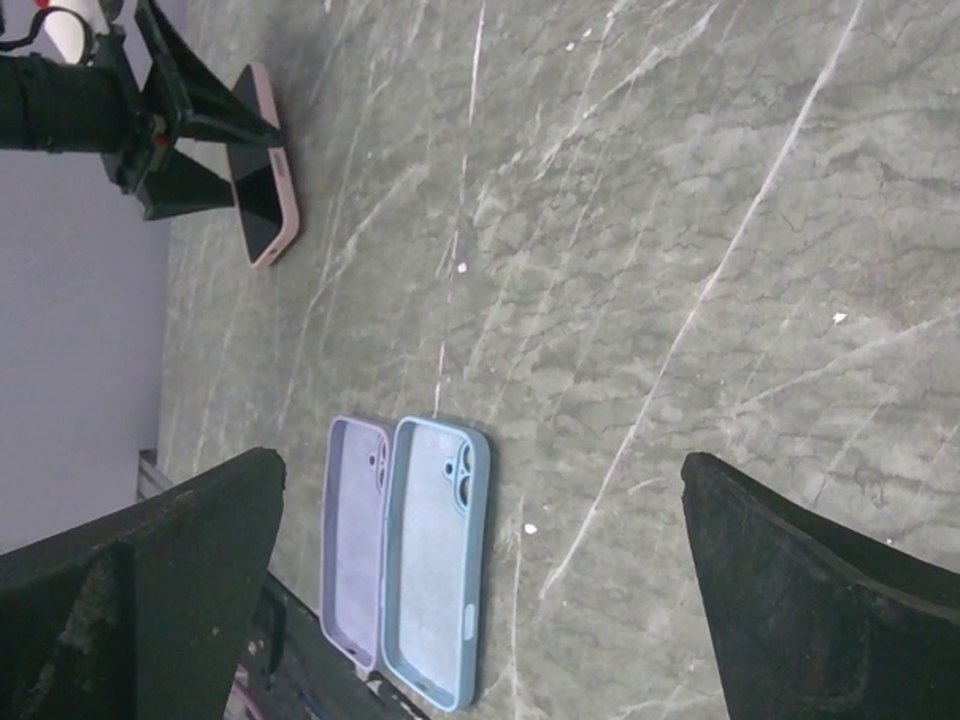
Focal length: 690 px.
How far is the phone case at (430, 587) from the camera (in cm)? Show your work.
Physical span ~ 15.4 cm
Opposite edges: (423, 695), (443, 423)
Apparent span = sqrt((443 - 423)**2 + (695 - 423)**2) = 273 px
Depth = focal length * physical span / apparent span = 690 * 15.4 / 273 = 38.9 cm
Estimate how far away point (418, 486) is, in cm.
39.5
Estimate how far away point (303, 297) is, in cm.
50.9
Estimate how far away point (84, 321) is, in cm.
73.4
